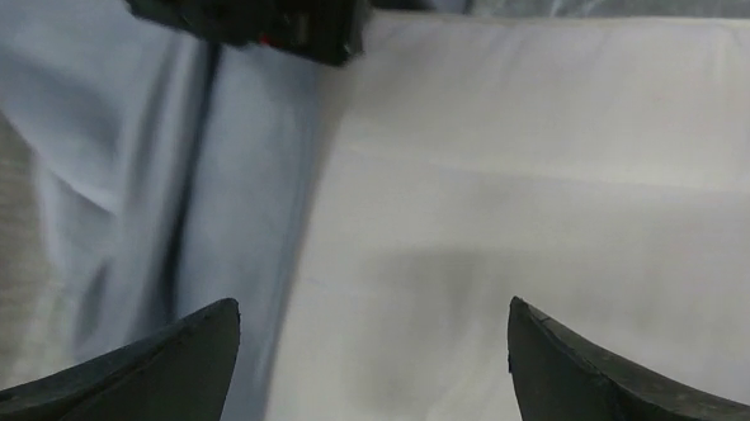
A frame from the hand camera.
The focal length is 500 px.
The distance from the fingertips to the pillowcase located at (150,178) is 169 mm.
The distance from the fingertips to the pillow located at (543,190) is 100 mm.
